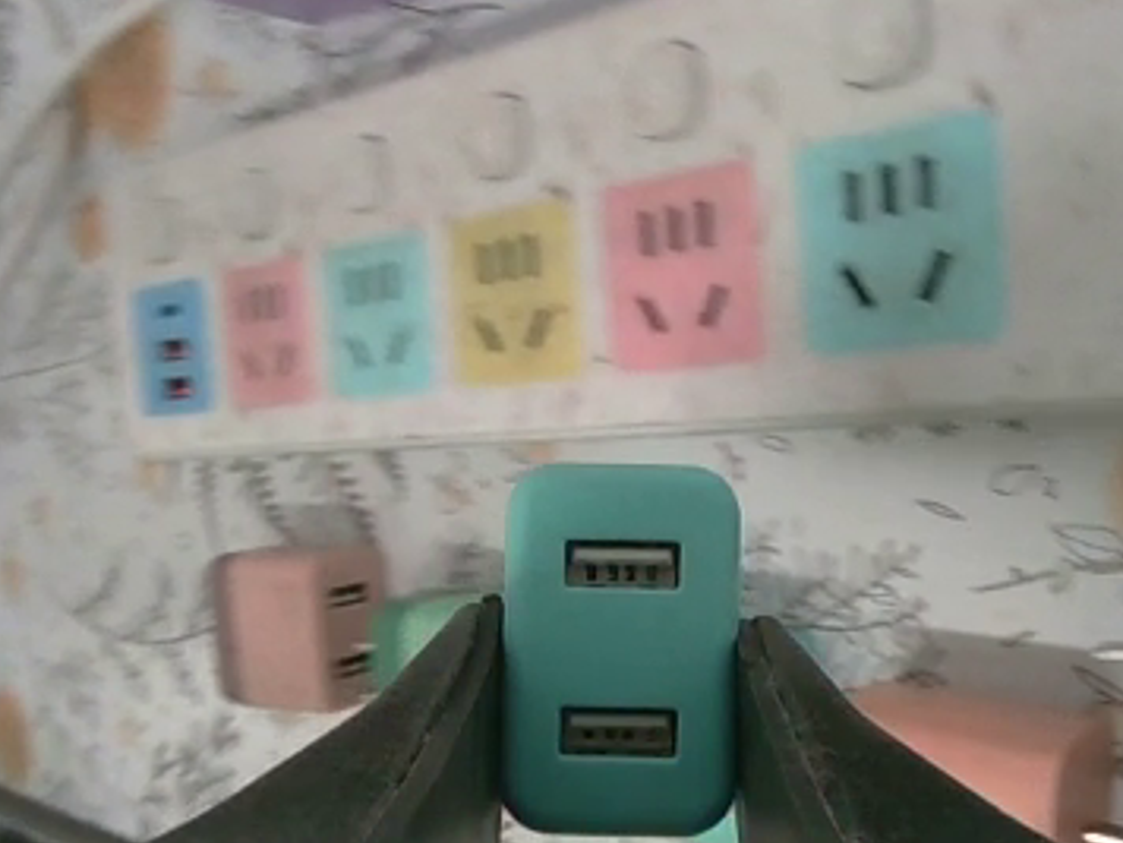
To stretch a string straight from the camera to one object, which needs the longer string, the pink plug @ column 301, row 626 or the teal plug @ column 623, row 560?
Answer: the pink plug
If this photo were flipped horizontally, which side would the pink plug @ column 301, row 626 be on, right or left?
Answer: right
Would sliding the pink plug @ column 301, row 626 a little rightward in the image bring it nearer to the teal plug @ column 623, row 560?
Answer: yes
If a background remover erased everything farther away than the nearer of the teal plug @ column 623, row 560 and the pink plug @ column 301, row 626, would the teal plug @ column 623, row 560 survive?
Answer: yes
